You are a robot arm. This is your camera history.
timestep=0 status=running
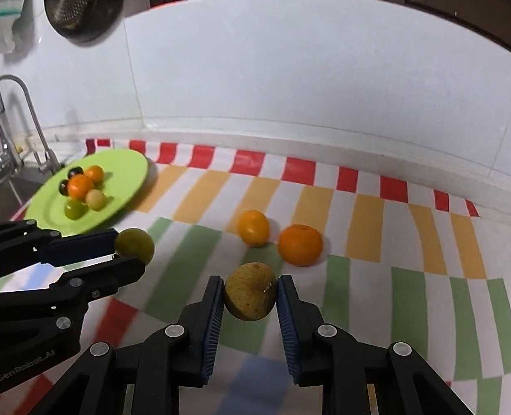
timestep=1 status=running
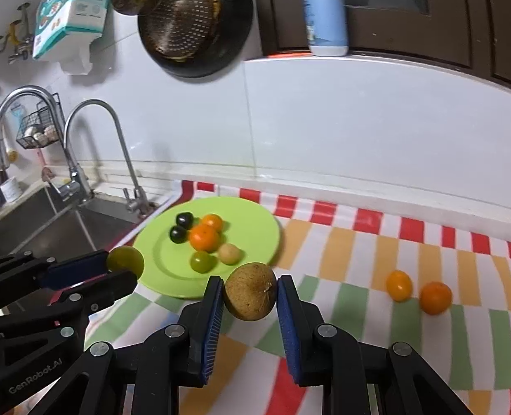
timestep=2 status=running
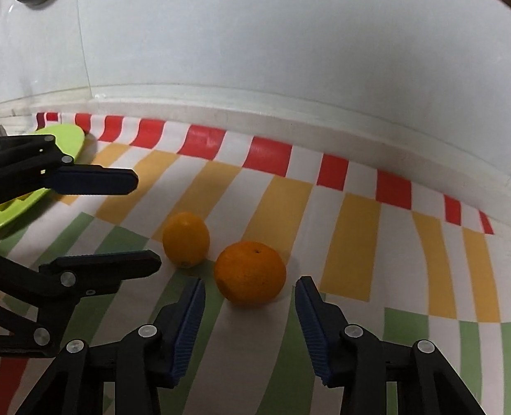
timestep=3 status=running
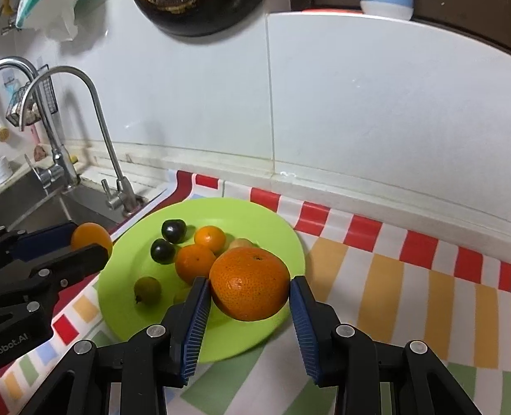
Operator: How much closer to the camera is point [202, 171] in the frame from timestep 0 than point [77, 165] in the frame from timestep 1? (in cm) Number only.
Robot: 19.7
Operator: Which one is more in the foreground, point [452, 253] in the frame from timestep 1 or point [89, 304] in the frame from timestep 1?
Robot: point [89, 304] in the frame from timestep 1
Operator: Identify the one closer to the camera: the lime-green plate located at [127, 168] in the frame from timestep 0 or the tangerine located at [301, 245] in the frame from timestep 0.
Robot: tangerine
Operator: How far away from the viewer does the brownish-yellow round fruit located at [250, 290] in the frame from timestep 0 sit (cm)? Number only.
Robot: 10.9
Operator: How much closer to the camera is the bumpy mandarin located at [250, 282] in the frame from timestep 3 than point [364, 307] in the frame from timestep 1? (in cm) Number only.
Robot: 14.3
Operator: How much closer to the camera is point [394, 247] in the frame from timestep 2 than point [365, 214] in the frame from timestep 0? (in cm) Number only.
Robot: 9.4
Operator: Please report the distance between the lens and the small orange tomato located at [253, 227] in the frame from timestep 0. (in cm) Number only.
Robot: 23.9
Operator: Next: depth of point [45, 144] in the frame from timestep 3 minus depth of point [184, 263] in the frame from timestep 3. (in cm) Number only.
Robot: 49.3
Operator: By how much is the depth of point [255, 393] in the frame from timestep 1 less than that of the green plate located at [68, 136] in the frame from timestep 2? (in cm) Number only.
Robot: 7.9
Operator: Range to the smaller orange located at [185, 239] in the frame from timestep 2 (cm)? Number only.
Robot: 15.4
